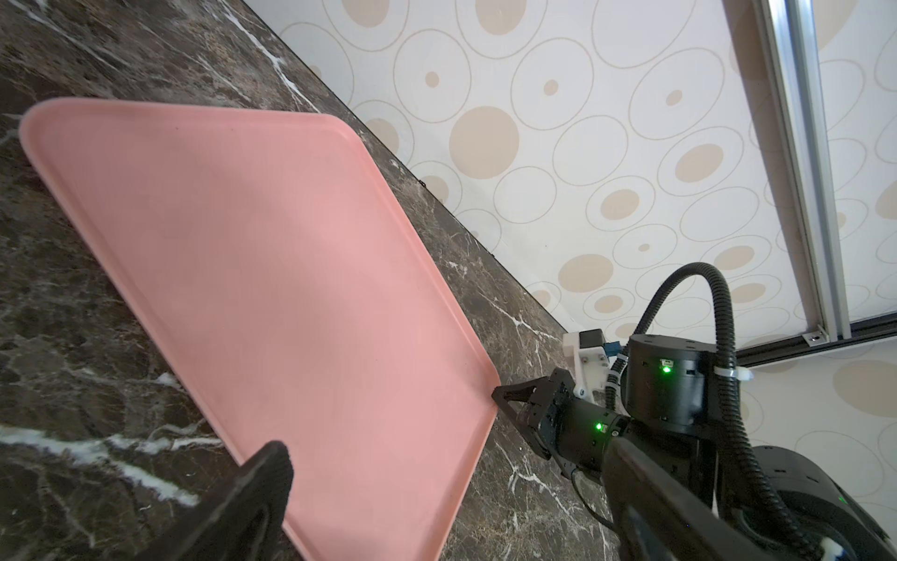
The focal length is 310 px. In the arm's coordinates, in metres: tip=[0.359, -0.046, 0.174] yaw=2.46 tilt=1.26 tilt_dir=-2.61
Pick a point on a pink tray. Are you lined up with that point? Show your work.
Pink tray: pixel (238, 217)
Going straight down, the gripper lands at: (233, 498)
Offset right in the picture ~ -0.060 m
Offset up in the picture ~ 0.172 m
Picture right, in the arm's axes = (cos(yaw), sin(yaw)) = (cos(2.46), sin(2.46)) = (-0.777, 0.630)
Picture up, in the arm's axes = (-sin(yaw), cos(yaw)) = (-0.630, -0.777)
Move = offset right * picture right + offset up * picture up = -0.060 * (-0.777, 0.630) + 0.172 * (-0.630, -0.777) = (-0.062, -0.171) m
Target = tip + move = (0.359, -0.046) + (-0.062, -0.171) = (0.297, -0.217) m
Distance to move = sqrt((-0.062)**2 + (-0.171)**2) = 0.182 m
Lined up (within 0.02 m)? 0.182 >= 0.02, so no
